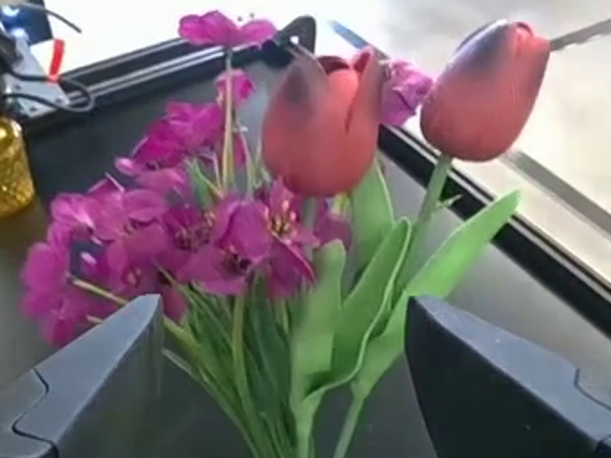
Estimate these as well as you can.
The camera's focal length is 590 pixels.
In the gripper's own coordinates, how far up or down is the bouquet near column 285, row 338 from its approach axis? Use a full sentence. To line the gripper up with the bouquet near column 285, row 338 in its own frame, it must move 62 millimetres down.
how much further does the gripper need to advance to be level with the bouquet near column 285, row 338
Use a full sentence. The forward offset of the bouquet near column 285, row 338 from the gripper's fingertips along the tool axis is 97 millimetres.
